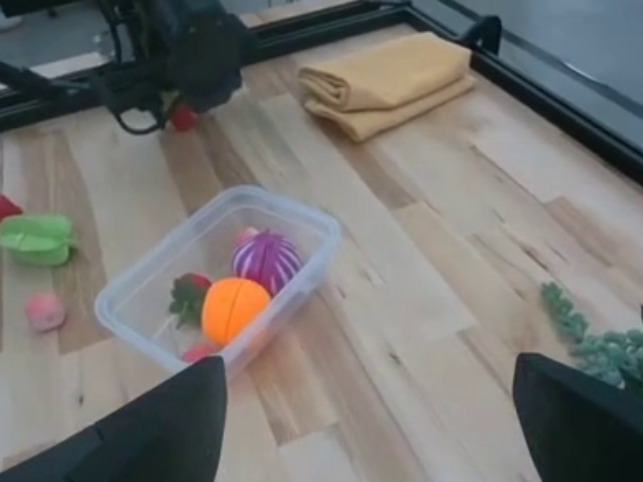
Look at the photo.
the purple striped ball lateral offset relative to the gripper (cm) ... left by 5.4
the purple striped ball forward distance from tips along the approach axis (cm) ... 29.7
